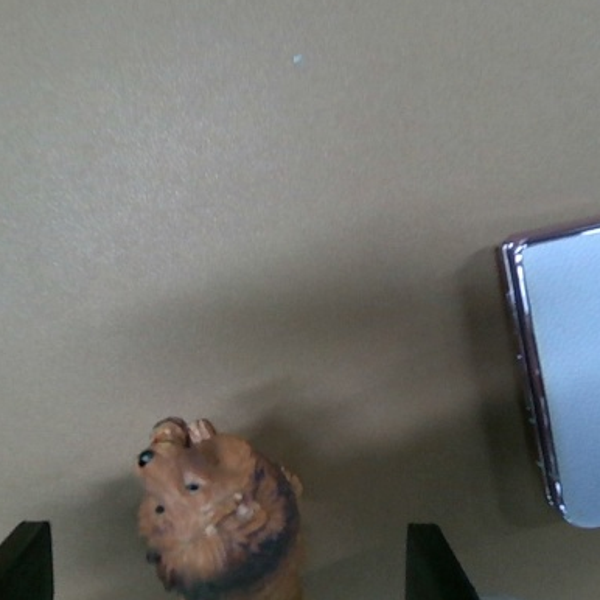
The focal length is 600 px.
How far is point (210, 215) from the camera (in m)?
0.182
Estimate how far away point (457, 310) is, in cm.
18.5
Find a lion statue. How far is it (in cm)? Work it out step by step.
Pixel: (221, 527)
Edge pixels: (147, 552), (302, 543)
Span in pixels = sqrt((302 - 147)**2 + (552 - 543)**2) = 155 px
True span ~ 3.4 cm
Distance = focal length * true span / span in pixels = 600 * 3.4 / 155 = 13.2 cm
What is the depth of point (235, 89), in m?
0.178
